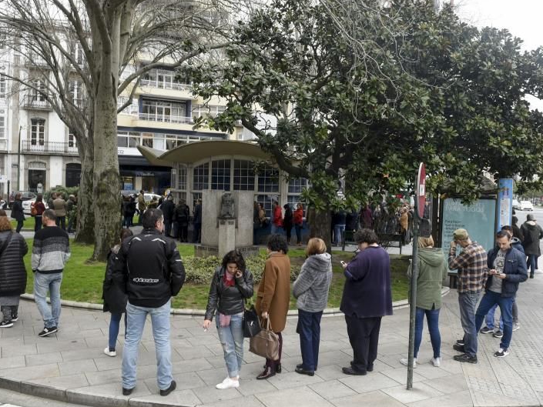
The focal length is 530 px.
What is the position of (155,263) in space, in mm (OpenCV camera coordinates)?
(-1137, 593, 5280)

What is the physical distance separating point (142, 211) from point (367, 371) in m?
16.7

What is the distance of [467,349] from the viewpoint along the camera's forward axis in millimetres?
6746

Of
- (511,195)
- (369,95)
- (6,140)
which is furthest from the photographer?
(6,140)

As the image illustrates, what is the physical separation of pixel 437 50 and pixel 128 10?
328 inches

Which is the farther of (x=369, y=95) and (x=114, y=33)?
(x=114, y=33)

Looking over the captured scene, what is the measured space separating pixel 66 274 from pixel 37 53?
1166cm

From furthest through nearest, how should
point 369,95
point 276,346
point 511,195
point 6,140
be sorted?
point 6,140 > point 511,195 > point 369,95 > point 276,346

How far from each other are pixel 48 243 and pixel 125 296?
1.59 meters

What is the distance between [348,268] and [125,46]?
39.0 ft

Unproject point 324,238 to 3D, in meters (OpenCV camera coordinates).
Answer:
(1.34, 0.89, 13.21)

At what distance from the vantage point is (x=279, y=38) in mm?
12278

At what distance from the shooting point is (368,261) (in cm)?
590

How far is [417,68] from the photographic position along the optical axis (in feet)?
38.1

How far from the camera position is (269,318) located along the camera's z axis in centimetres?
578

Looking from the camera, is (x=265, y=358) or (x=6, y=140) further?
(x=6, y=140)

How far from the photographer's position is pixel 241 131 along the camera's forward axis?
54980 millimetres

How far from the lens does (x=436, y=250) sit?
21.5 ft

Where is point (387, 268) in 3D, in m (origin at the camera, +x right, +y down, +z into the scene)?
(1.31, 0.73, 5.93)

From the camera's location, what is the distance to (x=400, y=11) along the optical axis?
11.7 m

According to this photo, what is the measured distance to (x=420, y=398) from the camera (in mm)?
5431

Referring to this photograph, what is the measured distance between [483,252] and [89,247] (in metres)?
12.5

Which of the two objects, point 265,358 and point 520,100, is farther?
point 520,100
